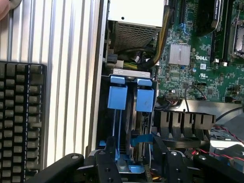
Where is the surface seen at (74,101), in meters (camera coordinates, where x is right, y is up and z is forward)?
(-0.103, -0.022, 0.336)

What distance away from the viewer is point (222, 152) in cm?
23.7

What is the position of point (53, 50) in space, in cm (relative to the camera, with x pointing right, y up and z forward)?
(-14.7, 8.7, 33.0)

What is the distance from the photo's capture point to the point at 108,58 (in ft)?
0.644

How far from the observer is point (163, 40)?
0.248m

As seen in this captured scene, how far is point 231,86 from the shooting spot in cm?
34.6

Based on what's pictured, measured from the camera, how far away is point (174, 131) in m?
0.254

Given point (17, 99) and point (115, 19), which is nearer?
point (115, 19)

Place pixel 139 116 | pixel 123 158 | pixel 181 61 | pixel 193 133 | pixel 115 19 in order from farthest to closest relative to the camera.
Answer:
1. pixel 181 61
2. pixel 193 133
3. pixel 123 158
4. pixel 139 116
5. pixel 115 19

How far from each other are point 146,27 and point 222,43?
0.219m

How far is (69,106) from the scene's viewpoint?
1.100 ft

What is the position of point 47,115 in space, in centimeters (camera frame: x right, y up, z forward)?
(-16.0, -5.1, 33.0)

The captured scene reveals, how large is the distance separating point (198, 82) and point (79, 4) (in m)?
0.309

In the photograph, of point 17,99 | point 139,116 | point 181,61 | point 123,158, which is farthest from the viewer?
point 181,61

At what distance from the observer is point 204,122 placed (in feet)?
0.855

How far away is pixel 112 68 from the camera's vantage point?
0.224 metres

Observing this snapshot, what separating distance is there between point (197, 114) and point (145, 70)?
11.6 centimetres

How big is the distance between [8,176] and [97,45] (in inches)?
12.42

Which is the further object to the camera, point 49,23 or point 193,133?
point 49,23

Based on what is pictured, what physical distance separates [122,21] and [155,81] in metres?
0.079

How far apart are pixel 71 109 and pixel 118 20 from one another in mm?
228

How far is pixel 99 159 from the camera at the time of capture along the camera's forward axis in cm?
9.5

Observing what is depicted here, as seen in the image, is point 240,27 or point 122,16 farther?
point 240,27
